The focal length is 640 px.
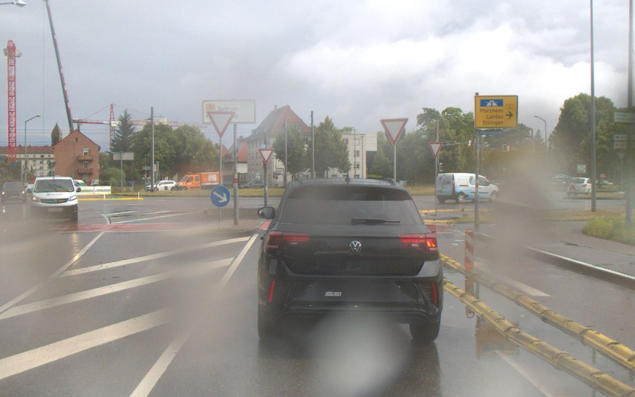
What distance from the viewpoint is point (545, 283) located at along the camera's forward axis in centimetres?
1023

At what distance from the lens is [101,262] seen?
12.7 metres

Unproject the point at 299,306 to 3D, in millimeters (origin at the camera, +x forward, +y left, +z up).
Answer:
(5673, 157, -902)

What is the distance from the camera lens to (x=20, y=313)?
25.6ft

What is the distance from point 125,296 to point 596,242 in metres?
11.3

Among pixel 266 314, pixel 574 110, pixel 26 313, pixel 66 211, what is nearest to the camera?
pixel 266 314

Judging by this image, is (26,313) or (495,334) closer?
(26,313)

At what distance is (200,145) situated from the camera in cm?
2203

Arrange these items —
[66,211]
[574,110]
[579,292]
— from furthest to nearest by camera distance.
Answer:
[66,211], [574,110], [579,292]

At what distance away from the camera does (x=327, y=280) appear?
18.5ft

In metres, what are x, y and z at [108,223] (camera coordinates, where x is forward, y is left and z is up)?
(25.45, 8.33, -0.96)

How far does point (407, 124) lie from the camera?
18118 millimetres

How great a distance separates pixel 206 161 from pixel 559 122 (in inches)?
486

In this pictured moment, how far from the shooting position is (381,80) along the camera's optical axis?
18.0 metres

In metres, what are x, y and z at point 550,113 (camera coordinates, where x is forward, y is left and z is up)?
(22.01, -7.99, 2.79)

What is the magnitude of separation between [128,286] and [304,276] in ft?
15.7

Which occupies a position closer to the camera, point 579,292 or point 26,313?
point 26,313

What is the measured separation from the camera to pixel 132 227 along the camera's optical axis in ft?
75.2

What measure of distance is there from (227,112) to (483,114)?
29.2ft

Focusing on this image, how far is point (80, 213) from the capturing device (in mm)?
29033

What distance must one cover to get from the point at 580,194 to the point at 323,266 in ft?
150

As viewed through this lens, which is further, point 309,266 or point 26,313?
point 26,313

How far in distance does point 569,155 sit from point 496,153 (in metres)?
12.2
